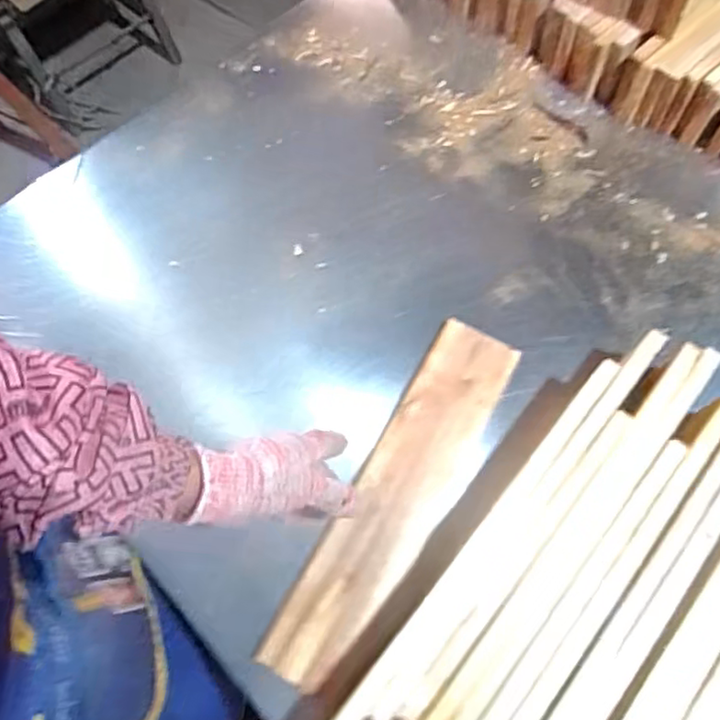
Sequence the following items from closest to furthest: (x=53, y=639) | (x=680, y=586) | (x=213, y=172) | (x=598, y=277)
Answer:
(x=53, y=639) → (x=680, y=586) → (x=598, y=277) → (x=213, y=172)

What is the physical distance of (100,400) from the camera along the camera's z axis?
41.9 centimetres

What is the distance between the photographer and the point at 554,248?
0.699 metres

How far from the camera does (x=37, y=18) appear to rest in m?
1.690

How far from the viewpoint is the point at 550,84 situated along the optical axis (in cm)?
79.1

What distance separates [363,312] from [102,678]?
15.79 inches

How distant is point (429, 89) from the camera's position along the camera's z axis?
31.11 inches

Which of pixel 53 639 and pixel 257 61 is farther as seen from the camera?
pixel 257 61

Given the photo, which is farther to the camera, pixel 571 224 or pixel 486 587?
pixel 571 224

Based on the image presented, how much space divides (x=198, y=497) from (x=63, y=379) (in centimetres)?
12.2

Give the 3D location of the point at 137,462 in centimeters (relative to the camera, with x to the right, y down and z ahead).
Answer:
(-14.9, 6.9, 42.4)

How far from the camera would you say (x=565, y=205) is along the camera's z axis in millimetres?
721

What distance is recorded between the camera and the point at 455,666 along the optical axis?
474 mm

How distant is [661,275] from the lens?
0.678 meters

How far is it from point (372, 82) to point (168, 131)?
0.861 feet

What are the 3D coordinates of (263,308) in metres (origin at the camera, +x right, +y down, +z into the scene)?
(-0.106, -0.057, 0.689)

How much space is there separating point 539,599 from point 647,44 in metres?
0.611

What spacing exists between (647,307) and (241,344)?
17.02 inches

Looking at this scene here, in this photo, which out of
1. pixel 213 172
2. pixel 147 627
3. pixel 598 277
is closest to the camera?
pixel 147 627

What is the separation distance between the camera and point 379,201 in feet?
2.374

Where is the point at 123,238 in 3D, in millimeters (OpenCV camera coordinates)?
(-273, -140, 729)

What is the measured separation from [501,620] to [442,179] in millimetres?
484

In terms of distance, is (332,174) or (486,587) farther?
(332,174)
